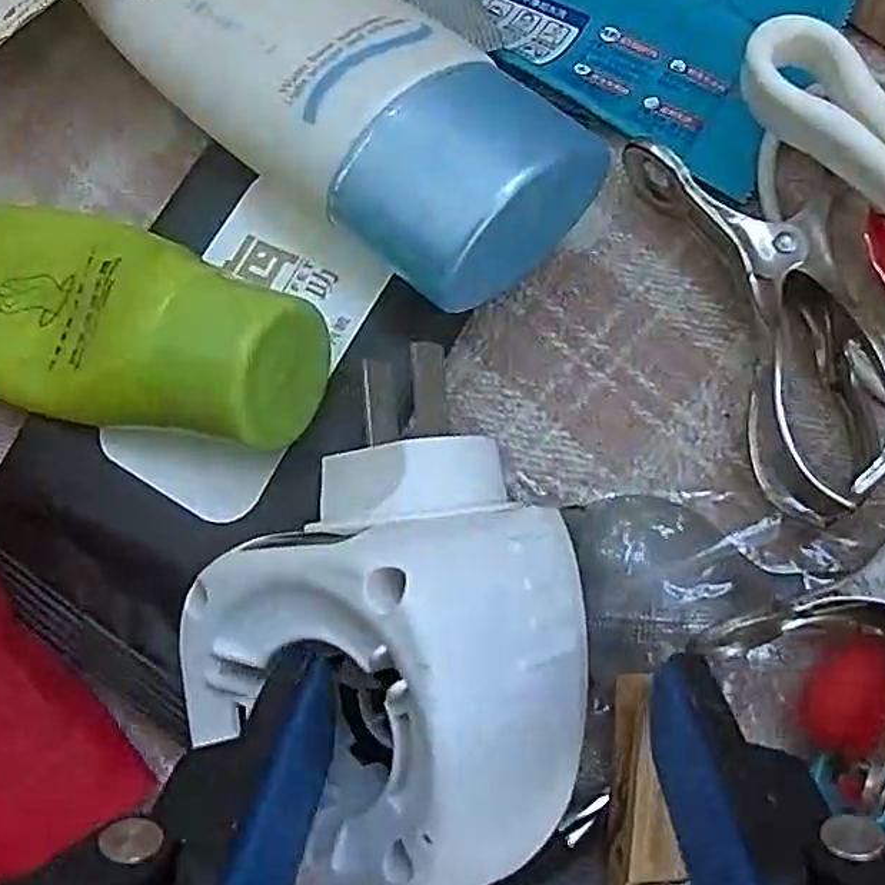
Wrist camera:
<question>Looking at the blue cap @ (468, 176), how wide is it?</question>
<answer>A grasp on the blue cap @ (468, 176) requires a jaw opening of about 37 mm.</answer>
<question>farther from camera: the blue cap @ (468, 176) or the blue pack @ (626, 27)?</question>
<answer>Between the blue cap @ (468, 176) and the blue pack @ (626, 27), the one lying at greater depth is the blue pack.</answer>
